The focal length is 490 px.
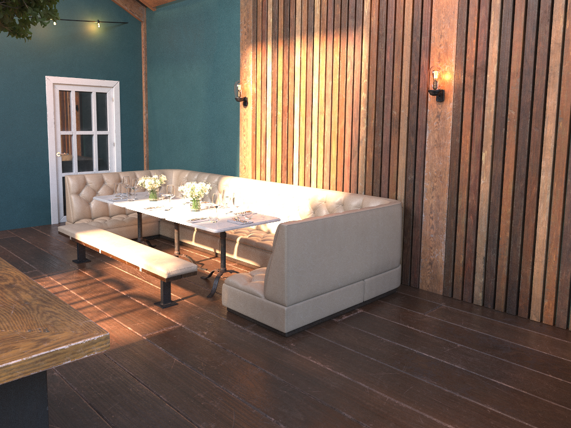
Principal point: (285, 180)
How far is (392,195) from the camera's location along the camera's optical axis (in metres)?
4.91

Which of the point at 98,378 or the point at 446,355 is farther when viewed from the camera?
the point at 446,355

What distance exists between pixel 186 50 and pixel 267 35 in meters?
1.85

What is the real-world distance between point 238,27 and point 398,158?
3.00m

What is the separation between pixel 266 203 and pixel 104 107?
3.66 m

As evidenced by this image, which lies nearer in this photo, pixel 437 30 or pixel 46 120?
pixel 437 30

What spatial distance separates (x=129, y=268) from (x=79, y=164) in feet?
10.3

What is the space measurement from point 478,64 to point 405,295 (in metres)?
2.16

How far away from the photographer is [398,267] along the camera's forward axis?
464 centimetres

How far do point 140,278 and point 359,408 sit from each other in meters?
2.91

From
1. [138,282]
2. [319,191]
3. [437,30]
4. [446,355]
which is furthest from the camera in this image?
[319,191]

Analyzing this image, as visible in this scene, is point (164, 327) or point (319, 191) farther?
point (319, 191)

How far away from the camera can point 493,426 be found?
2.61m

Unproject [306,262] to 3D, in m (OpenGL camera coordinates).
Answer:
(0.16, -0.62, -3.70)

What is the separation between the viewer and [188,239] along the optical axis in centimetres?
616

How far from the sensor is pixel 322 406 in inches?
109

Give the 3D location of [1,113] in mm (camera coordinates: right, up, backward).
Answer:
(-3950, 929, -6859)

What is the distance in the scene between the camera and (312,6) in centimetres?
548

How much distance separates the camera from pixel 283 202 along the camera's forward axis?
570cm

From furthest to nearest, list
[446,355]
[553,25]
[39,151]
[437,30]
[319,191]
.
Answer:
[39,151] → [319,191] → [437,30] → [553,25] → [446,355]

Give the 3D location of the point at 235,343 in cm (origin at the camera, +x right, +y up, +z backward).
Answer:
(-36, -117, -355)

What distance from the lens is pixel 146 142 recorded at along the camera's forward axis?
8368mm

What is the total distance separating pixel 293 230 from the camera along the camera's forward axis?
3573 millimetres
